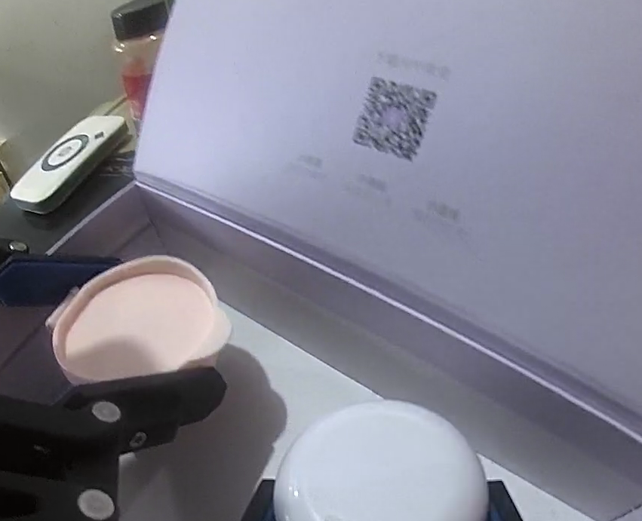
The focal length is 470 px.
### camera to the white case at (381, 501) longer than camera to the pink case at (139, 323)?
No

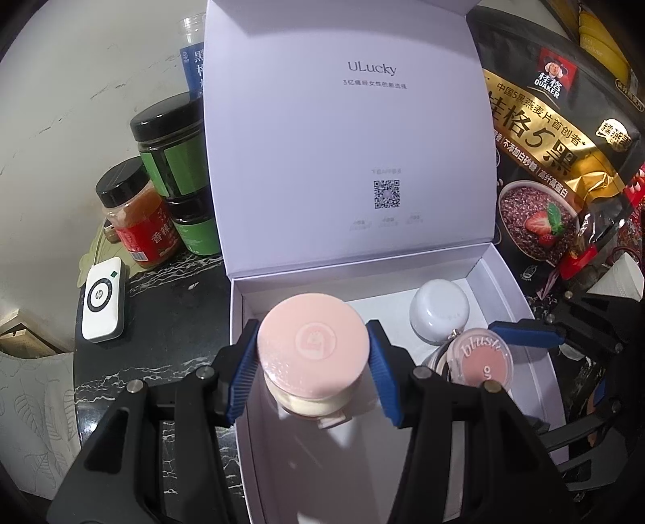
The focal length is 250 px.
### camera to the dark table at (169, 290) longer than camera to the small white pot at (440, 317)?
Yes

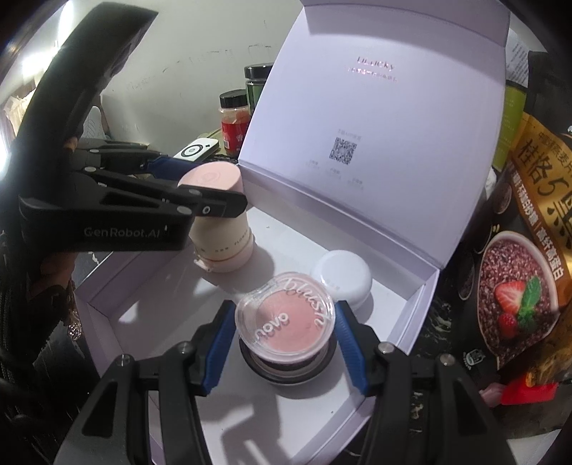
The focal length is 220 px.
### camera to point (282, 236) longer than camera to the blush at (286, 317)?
Yes

